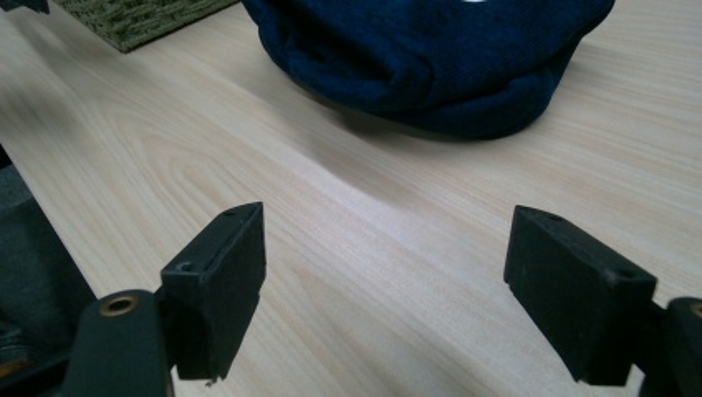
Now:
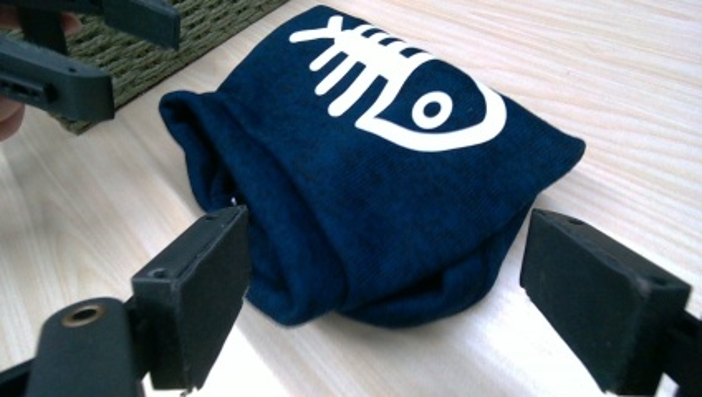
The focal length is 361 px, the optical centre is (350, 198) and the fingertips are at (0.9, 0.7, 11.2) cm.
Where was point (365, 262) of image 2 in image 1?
[445, 60]
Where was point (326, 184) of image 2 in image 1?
[402, 17]
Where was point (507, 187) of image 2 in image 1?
[555, 21]
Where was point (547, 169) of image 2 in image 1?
[588, 2]
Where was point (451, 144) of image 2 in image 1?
out of view
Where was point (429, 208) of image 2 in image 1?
[492, 33]
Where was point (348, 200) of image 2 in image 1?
[422, 29]
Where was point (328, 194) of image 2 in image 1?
[404, 23]
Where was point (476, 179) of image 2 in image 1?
[530, 11]
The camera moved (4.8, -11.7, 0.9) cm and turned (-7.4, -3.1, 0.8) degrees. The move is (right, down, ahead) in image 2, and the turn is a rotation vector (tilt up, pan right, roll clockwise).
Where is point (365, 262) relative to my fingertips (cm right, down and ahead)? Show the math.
Match in image 1: (445, 60)
Lens distortion: small
Corrected for the turn = (445, 60) rotated by (7.4, 3.1, -0.8) degrees = (470, -1)
Shift in y = -1 − 262 = -263 px
Pixels from centre = -1 − 198 = -199 px
Depth = (focal length × move down − pixels from centre × move ahead) ÷ shift = (361 × (-11.7) − (-199) × 0.9) ÷ (-263) = (-4223.7 − (-179.1)) ÷ (-263) = -4044.6 ÷ (-263) = 15.4 cm
Right of the camera = (x − centre x) × depth ÷ focal length = (365 − 350) × 15.4 ÷ 361 = 0.6 cm
Down from the camera = (y − centre y) × depth ÷ focal length = (262 − 198) × 15.4 ÷ 361 = 2.7 cm
Offset = (right, down, depth) − fingertips = (0.6, 2.7, 15.4) − (0.9, 0.7, 11.2) = (-0.3, 2.0, 4.2) cm
Would closing now pinch that exact spot? no
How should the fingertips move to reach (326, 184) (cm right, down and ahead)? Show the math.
Match in image 1: (402, 17)
Lens distortion: small
Corrected for the turn = (402, 17) rotated by (7.4, 3.1, -0.8) degrees = (424, -49)
Shift in y = -49 − 184 = -233 px
Pixels from centre = -49 − 198 = -247 px
Depth = (focal length × move down − pixels from centre × move ahead) ÷ shift = (361 × (-11.7) − (-247) × 0.9) ÷ (-233) = (-4223.7 − (-222.3)) ÷ (-233) = -4001.4 ÷ (-233) = 17.2 cm
Right of the camera = (x − centre x) × depth ÷ focal length = (326 − 350) × 17.2 ÷ 361 = -1.1 cm
Down from the camera = (y − centre y) × depth ÷ focal length = (184 − 198) × 17.2 ÷ 361 = -0.7 cm
Offset = (right, down, depth) − fingertips = (-1.1, -0.7, 17.2) − (0.9, 0.7, 11.2) = (-2.0, -1.4, 6.0) cm
Would closing now pinch that exact spot? no
